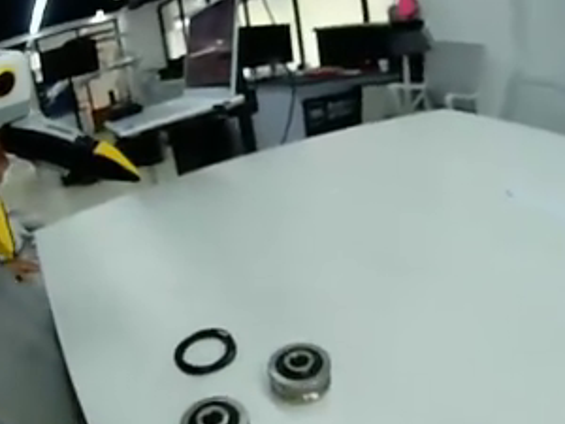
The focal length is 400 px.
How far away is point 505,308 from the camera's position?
30.1 cm

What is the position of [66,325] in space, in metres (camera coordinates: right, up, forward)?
(-0.205, -0.104, 0.328)

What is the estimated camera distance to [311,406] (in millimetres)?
233

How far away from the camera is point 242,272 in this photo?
0.391 m

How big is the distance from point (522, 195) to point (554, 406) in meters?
0.400

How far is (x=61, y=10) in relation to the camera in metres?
3.940

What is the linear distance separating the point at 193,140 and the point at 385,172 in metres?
2.046

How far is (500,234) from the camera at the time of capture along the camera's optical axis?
418 millimetres

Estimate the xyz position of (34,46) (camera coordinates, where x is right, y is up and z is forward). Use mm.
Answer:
(-3059, 2200, 4029)

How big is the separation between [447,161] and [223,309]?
1.721ft

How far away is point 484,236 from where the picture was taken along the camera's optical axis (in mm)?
418

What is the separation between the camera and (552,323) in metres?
0.273

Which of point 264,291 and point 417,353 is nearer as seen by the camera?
point 417,353

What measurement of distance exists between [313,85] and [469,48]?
101.6cm

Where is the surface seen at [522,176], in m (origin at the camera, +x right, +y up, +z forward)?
(0.411, 0.071, 0.594)

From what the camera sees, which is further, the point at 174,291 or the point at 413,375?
the point at 174,291

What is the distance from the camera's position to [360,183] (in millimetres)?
596

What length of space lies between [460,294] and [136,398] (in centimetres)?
28.1

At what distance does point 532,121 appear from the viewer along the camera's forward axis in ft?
3.526

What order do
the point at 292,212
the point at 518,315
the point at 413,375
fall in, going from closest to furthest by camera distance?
the point at 413,375 < the point at 518,315 < the point at 292,212

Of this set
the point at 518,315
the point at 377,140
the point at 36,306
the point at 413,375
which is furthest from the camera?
the point at 377,140

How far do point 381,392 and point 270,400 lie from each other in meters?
0.074

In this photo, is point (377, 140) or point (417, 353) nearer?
point (417, 353)
